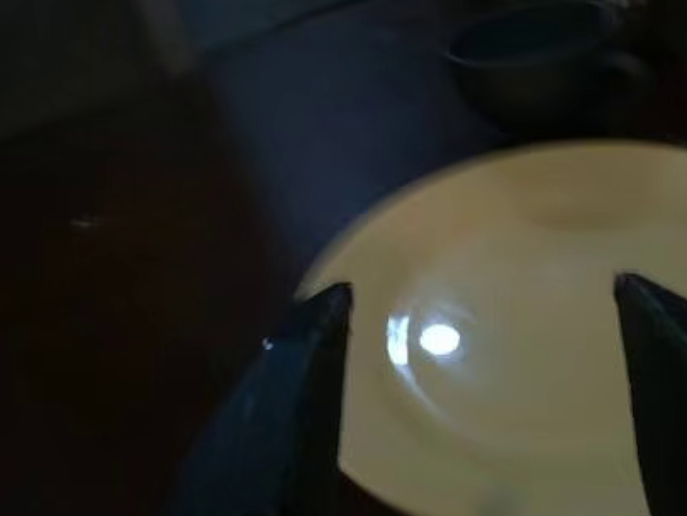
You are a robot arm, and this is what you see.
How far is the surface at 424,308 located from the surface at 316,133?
235 mm

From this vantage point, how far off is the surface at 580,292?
268 mm

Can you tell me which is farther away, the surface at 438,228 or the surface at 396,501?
the surface at 438,228

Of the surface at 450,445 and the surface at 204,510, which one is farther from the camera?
the surface at 450,445

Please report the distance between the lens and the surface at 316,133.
488 mm

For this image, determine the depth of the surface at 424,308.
286 mm

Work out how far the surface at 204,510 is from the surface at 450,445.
167 mm

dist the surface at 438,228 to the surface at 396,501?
145 mm

